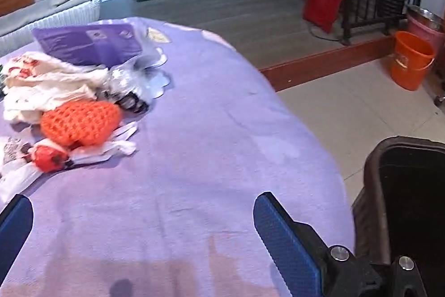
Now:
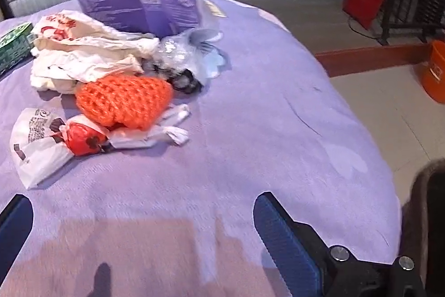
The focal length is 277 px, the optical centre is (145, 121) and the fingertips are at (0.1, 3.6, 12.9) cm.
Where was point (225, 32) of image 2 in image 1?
[170, 55]
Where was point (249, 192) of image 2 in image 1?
[186, 186]
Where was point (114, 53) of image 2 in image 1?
[71, 84]
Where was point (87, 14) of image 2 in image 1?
[48, 53]
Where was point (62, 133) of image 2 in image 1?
[31, 154]
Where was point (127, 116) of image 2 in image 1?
[80, 134]
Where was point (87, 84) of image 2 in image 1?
[48, 112]
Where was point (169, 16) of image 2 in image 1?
[116, 48]
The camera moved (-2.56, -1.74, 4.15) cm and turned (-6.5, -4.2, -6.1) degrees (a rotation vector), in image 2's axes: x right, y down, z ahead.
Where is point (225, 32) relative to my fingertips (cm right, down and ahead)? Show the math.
Same point in image 1: (170, 55)
Lens distortion: too large to triangulate
Estimated depth ≈ 31.8 cm
Right of the camera ≈ 9.9 cm
Down from the camera ≈ -10.9 cm
Offset = (right, down, depth) − fingertips = (9.9, -10.9, 31.8) − (0.1, 3.6, 12.9) = (9.8, -14.5, 18.9) cm
Would closing now pinch that exact spot? no
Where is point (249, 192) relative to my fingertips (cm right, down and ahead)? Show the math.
Same point in image 1: (186, 186)
Lens distortion: too large to triangulate
Estimated depth ≈ 17.6 cm
Right of the camera ≈ 7.2 cm
Down from the camera ≈ 4.9 cm
Offset = (right, down, depth) − fingertips = (7.2, 4.9, 17.6) − (0.1, 3.6, 12.9) = (7.1, 1.3, 4.7) cm
Would closing now pinch that exact spot? no
